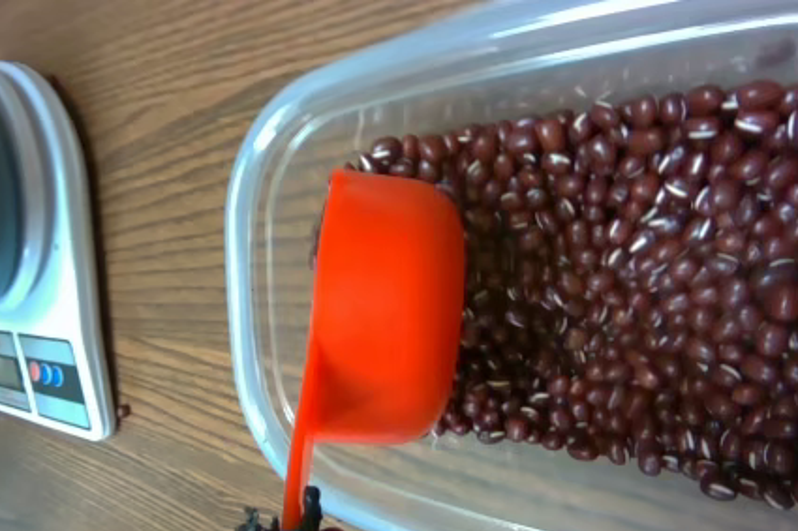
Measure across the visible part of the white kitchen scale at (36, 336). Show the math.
Real size ≈ 21.7 cm
Opposite edges: (3, 62), (47, 427)
Apparent size = √((47 − 3)² + (427 − 62)²) = 368 px
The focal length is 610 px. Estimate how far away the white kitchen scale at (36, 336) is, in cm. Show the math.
Distance from the camera = focal length × real size / apparent size = 610 × 21.7 / 368 = 36.0 cm
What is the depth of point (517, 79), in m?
0.133
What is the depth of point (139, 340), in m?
0.335
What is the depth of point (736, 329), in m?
0.137
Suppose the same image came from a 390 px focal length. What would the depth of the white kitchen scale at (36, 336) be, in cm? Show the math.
Distance from the camera = focal length × real size / apparent size = 390 × 21.7 / 368 = 23.0 cm
